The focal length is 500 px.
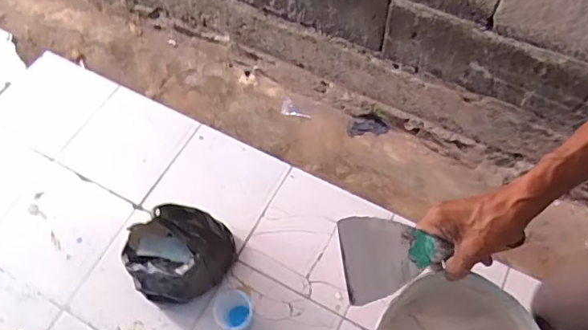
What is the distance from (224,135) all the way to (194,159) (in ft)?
0.39

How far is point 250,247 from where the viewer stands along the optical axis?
4.353 feet

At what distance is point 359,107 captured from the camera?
153.7cm

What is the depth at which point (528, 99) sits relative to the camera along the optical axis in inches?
47.33

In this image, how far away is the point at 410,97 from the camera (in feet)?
4.63

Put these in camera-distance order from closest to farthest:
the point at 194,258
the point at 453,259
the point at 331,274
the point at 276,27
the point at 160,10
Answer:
the point at 453,259
the point at 194,258
the point at 331,274
the point at 276,27
the point at 160,10

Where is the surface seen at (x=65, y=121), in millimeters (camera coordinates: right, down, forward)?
(-709, -135, 1537)

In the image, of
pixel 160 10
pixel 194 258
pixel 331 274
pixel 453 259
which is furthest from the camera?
pixel 160 10

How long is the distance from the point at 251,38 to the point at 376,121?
463 mm

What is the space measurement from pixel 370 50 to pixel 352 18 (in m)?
0.10

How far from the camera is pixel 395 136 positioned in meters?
1.54

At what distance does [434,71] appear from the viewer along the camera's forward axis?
129.7 cm

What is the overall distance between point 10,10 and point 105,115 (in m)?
0.70

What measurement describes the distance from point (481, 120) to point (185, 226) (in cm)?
82.3

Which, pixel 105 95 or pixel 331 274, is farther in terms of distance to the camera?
pixel 105 95

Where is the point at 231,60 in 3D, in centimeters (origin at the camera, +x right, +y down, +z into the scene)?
(-20.6, -34.5, 163.8)

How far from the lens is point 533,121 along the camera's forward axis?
124.2 cm

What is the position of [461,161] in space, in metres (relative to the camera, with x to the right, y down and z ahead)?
(0.493, -0.009, 1.463)

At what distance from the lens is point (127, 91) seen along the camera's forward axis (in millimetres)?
1558

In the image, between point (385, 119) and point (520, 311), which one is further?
point (385, 119)

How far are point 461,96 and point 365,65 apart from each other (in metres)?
0.27

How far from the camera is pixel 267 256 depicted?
131.8 centimetres

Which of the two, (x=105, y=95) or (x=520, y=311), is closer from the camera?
(x=520, y=311)
